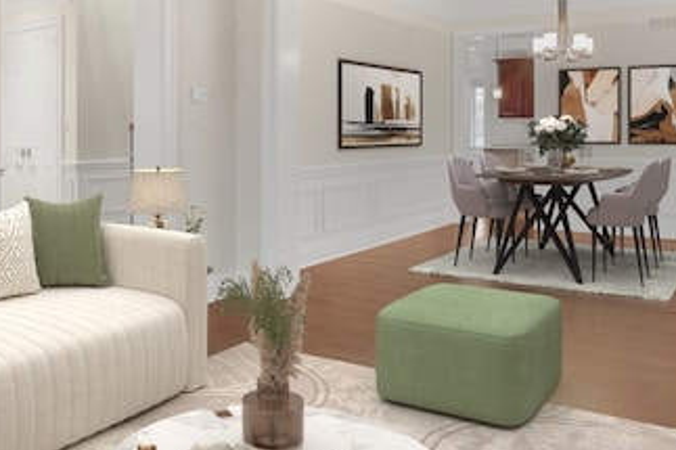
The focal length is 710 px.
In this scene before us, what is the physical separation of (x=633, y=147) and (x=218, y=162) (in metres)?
5.08

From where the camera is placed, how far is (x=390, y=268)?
20.2ft

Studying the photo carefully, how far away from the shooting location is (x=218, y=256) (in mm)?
5019

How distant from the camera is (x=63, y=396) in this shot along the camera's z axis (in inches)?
107

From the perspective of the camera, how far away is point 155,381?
10.2 feet

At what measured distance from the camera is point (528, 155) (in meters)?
8.48

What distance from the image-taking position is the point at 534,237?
296 inches

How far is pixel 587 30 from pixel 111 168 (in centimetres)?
544

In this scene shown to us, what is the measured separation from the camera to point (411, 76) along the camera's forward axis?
7.81m

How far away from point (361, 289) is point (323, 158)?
1594 mm

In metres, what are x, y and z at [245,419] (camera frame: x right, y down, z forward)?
(-0.26, 0.54, 2.07)

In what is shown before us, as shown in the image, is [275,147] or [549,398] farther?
[275,147]

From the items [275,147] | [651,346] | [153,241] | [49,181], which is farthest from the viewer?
[49,181]

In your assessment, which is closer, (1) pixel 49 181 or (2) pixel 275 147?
(2) pixel 275 147

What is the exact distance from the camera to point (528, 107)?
29.3 ft

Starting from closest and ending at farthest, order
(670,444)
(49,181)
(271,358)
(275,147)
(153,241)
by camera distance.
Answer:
(271,358)
(670,444)
(153,241)
(275,147)
(49,181)

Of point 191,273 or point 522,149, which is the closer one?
point 191,273

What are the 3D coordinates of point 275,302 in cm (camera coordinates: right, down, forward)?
(-17, 21, 198)

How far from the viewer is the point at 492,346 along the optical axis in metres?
2.94

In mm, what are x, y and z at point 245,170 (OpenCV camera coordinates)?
(-654, -396, 5062)

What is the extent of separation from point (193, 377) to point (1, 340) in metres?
0.95

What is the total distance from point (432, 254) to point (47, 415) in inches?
182

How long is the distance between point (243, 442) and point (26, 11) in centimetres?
642
